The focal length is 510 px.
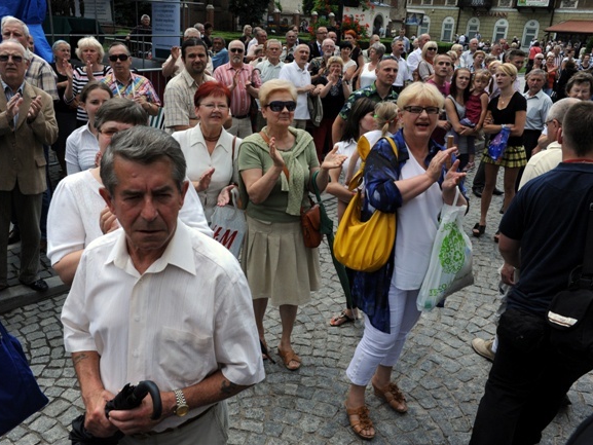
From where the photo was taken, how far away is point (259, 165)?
3361mm

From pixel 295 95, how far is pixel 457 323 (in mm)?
2593

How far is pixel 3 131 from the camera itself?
4.20 meters

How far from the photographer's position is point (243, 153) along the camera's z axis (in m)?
3.37

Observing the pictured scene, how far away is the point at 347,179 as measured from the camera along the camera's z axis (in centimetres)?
404

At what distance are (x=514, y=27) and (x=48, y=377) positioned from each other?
66838mm

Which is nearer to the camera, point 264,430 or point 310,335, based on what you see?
point 264,430

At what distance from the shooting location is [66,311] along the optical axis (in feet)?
5.79

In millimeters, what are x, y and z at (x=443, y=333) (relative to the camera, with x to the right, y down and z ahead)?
(1287, 972, 4455)

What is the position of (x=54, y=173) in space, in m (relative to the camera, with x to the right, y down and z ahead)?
(-3.50, -0.72, 7.27)

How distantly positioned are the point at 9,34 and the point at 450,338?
583cm

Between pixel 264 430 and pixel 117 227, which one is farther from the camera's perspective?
pixel 264 430

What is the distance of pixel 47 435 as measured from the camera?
305cm

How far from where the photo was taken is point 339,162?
10.5 feet

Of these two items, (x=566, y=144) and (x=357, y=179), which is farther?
(x=357, y=179)

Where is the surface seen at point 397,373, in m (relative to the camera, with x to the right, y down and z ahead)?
(0.76, 1.15, 3.86)

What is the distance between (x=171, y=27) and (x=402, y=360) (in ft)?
33.2

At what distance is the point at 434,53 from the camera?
1075cm

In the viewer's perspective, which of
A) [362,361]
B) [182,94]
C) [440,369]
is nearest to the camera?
[362,361]

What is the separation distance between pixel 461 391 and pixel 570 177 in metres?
1.89

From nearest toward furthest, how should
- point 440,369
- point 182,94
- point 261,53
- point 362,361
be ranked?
point 362,361
point 440,369
point 182,94
point 261,53

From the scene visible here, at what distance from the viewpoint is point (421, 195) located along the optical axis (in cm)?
293

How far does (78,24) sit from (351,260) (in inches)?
476
